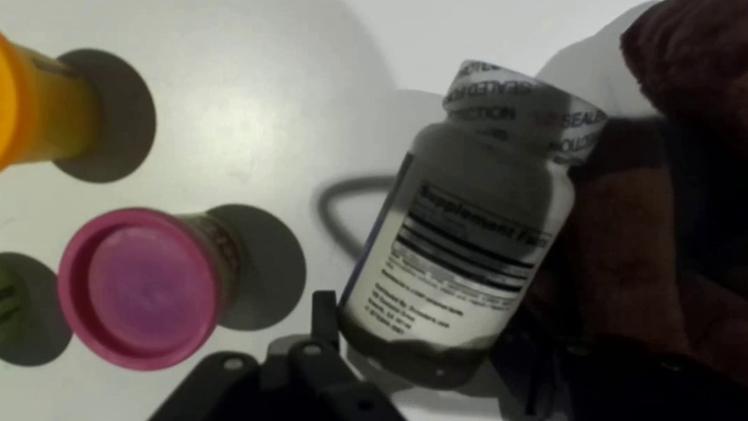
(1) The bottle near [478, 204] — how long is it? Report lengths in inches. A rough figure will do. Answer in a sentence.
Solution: The span of the bottle near [478, 204] along its longest direction is 3 inches.
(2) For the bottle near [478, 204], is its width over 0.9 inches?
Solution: yep
